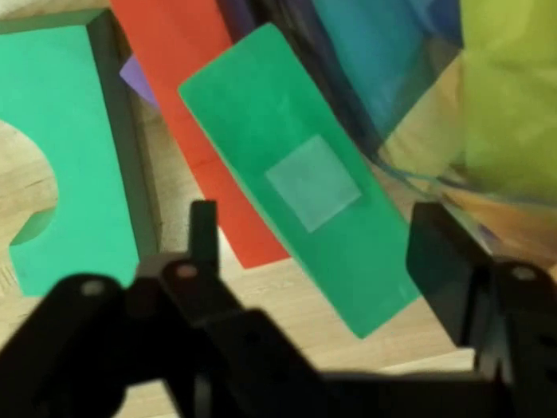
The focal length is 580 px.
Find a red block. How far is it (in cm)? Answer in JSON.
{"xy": [174, 36], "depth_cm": 21.9}
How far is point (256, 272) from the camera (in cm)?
35.7
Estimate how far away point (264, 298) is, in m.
0.364
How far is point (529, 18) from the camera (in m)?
0.118
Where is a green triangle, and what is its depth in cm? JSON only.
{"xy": [261, 100], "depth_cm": 17.7}
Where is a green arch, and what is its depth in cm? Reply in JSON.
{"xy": [70, 147], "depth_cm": 29.4}
